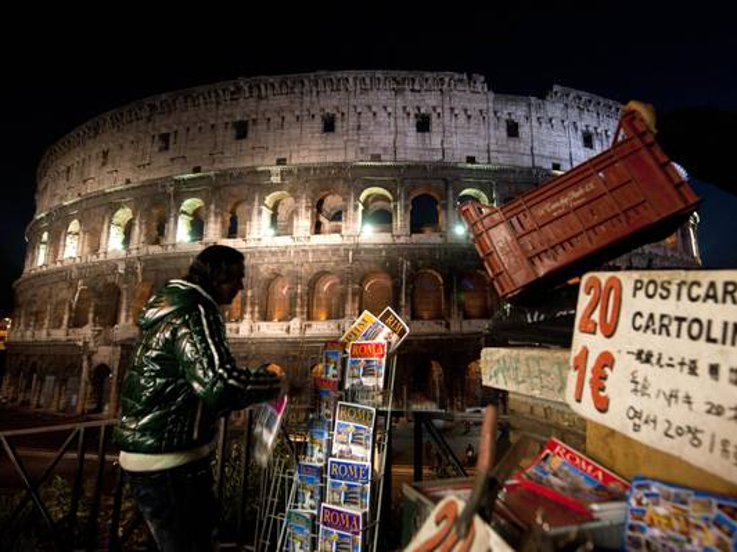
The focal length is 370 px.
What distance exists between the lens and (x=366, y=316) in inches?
155

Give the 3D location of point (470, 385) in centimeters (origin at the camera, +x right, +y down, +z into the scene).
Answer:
(462, 493, 1674)

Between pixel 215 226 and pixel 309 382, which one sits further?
pixel 215 226

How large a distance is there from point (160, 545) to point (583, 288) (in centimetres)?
278

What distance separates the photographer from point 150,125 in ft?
69.1

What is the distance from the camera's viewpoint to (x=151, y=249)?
19156 millimetres

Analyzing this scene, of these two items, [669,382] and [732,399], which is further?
[669,382]

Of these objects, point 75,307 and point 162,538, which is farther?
point 75,307

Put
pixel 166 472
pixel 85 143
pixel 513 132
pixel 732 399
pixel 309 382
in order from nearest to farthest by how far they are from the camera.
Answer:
pixel 732 399 → pixel 166 472 → pixel 309 382 → pixel 513 132 → pixel 85 143

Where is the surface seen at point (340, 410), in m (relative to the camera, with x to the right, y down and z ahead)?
(-0.26, 1.27, 3.55)

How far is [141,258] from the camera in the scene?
19093 millimetres

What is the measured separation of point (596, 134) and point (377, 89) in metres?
11.8

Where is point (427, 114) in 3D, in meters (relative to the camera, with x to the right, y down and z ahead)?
(2.90, -7.89, 18.14)

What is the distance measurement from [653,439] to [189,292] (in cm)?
247

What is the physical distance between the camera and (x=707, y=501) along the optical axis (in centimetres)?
115

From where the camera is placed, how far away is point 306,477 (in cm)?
364

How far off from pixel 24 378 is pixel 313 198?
20.4 metres

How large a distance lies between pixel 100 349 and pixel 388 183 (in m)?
16.7

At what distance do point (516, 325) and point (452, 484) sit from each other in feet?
3.90

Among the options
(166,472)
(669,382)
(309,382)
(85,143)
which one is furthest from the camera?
(85,143)

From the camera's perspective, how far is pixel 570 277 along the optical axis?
3168 millimetres

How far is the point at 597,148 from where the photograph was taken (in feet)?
63.1

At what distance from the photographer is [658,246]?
18936 mm
